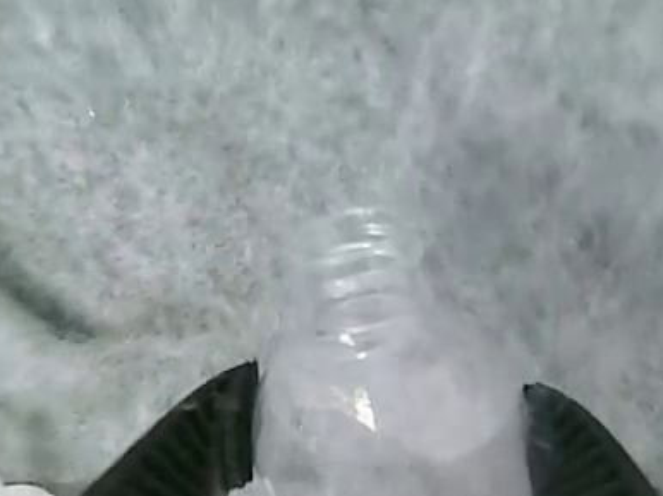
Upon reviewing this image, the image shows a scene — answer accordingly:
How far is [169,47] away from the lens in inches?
5.96

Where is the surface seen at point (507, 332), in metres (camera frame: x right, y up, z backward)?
(0.039, -0.018, -0.167)

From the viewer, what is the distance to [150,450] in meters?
0.108

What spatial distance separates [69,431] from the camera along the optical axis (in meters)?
0.175

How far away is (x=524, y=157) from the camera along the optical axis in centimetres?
15.5

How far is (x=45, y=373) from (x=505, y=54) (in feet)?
0.382

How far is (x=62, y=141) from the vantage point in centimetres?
15.7

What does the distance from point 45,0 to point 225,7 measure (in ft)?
0.108

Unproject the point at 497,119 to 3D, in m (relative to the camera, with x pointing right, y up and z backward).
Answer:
(0.033, 0.026, -0.153)

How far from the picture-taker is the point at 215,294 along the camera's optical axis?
166mm

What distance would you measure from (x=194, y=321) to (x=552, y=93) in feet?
0.287

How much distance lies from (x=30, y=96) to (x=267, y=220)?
0.050m

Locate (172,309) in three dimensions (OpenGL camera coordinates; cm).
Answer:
(-3.4, -1.3, -16.7)

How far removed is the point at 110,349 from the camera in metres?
0.169

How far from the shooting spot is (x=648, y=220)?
158 mm

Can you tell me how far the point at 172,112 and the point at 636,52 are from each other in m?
0.090

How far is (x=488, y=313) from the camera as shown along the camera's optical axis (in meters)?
0.166

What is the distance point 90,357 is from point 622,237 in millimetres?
116
